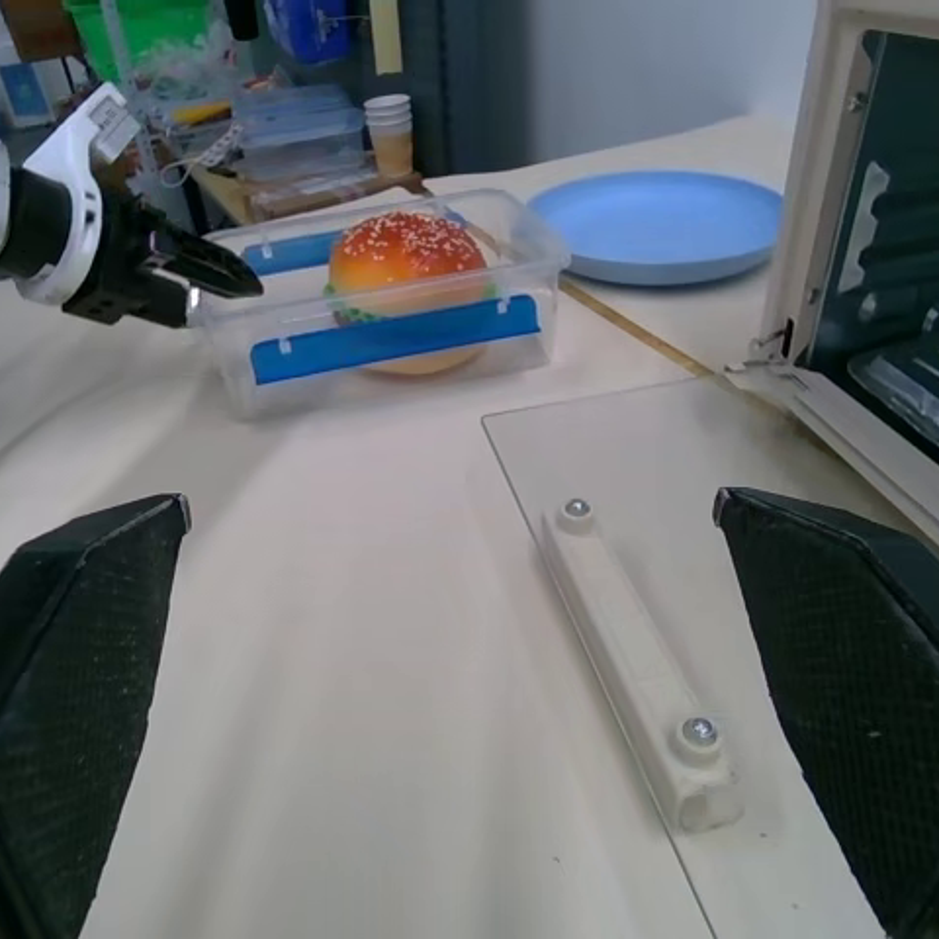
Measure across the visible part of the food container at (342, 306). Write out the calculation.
True size ≈ 18.1 cm
Endpoints: (200, 328), (556, 274)
Apparent size = √((556 − 200)² + (328 − 274)²) = 360 px
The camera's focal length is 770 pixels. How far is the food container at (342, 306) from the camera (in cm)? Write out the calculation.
Distance from the camera = focal length × true size / apparent size = 770 × 18.1 / 360 = 38.7 cm
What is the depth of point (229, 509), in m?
0.37
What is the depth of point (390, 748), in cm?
24.9
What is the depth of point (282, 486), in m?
0.38
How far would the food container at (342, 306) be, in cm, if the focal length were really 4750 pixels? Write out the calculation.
Distance from the camera = focal length × true size / apparent size = 4750 × 18.1 / 360 = 238.8 cm
